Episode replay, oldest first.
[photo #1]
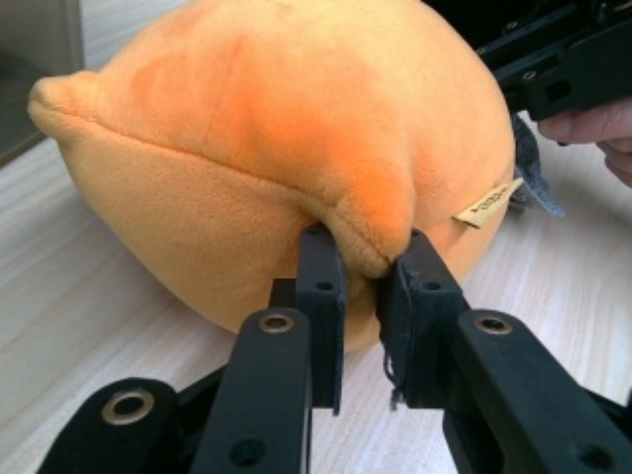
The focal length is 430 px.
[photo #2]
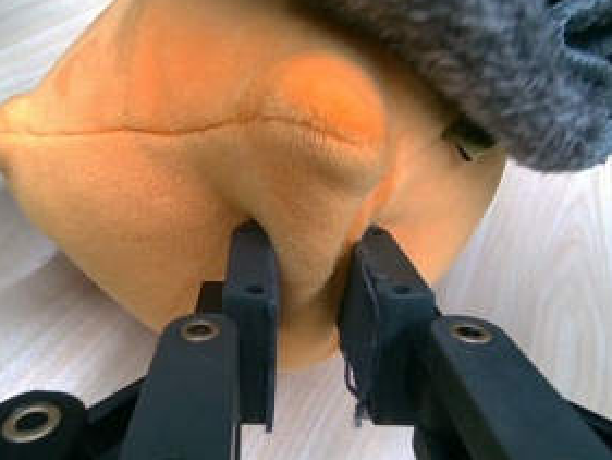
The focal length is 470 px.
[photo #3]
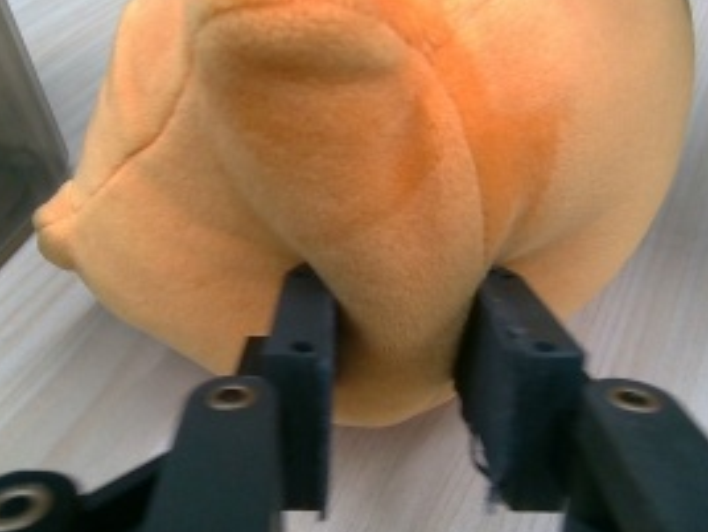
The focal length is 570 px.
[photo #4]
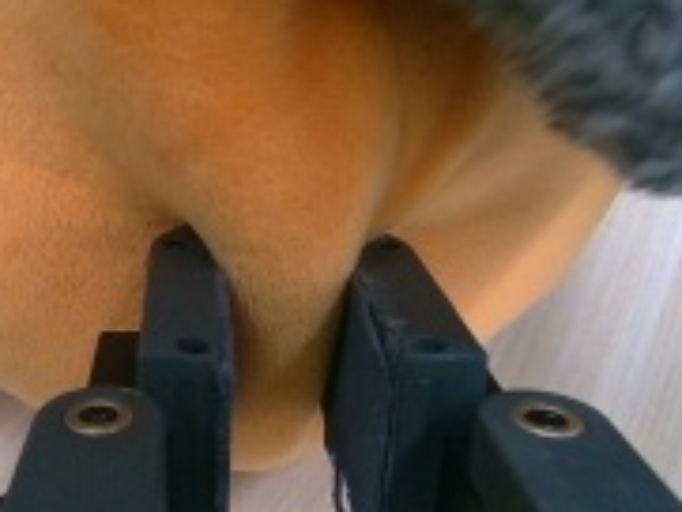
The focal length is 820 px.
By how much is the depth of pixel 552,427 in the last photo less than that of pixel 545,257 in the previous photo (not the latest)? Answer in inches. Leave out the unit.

1.0

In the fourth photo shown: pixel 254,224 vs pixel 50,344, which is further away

pixel 50,344

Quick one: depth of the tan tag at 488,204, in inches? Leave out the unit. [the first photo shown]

4.8

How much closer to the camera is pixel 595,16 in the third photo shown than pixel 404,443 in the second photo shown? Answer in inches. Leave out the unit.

2.2

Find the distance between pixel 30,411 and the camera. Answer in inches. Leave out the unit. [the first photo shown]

5.0

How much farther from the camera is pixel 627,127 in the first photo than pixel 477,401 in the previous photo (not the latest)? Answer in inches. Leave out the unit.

3.5

